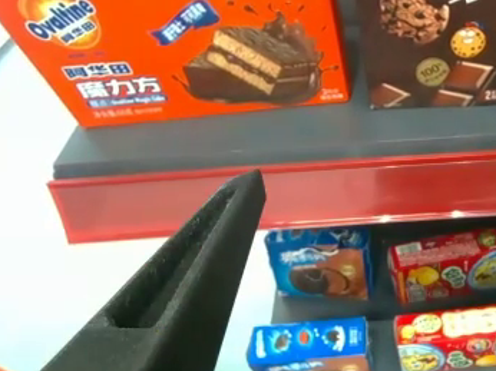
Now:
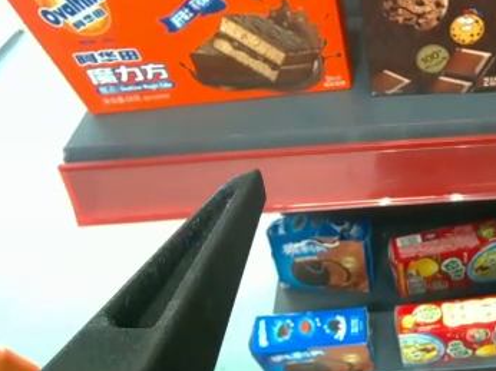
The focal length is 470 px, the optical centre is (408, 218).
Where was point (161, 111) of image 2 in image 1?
[153, 124]
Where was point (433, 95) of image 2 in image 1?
[433, 108]
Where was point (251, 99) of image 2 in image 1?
[246, 112]
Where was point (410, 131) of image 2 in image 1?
[410, 145]
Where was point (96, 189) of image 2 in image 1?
[87, 206]
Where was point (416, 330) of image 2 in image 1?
[416, 340]
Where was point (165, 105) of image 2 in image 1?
[158, 119]
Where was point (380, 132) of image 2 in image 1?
[379, 147]
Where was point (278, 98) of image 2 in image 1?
[274, 111]
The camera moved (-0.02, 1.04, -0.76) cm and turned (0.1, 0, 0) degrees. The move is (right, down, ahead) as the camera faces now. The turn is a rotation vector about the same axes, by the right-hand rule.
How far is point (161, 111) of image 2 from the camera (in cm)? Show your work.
In image 1: (153, 124)
Lens distortion: small
Without the rotation = (153, 124) rotated by (-0.1, 0, 0) degrees = (153, 125)
Disparity in y = 125 - 111 = 14 px
Pixels from centre = 125 - 218 = -93 px
Depth = (focal length × move down - pixels from centre × move ahead) / disparity = (470 × 1.04 - (-93) × (-0.76)) / 14 = (488.8 - 70.68) / 14 = 418.12 / 14 = 29.9 cm
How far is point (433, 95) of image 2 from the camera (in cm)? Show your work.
In image 1: (433, 108)
Lens distortion: small
Without the rotation = (433, 108) rotated by (-0.1, 0, 0) degrees = (433, 109)
Disparity in y = 109 - 95 = 14 px
Pixels from centre = 109 - 218 = -109 px
Depth = (focal length × move down - pixels from centre × move ahead) / disparity = (470 × 1.04 - (-109) × (-0.76)) / 14 = (488.8 - 82.84) / 14 = 405.96 / 14 = 29.0 cm
